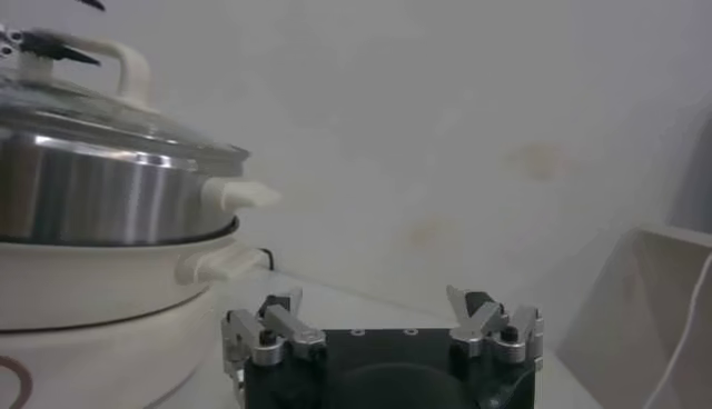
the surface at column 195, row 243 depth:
28.2 centimetres
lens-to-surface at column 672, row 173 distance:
63.0 centimetres
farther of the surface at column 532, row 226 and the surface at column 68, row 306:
the surface at column 532, row 226
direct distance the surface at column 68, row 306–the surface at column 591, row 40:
77.2 centimetres
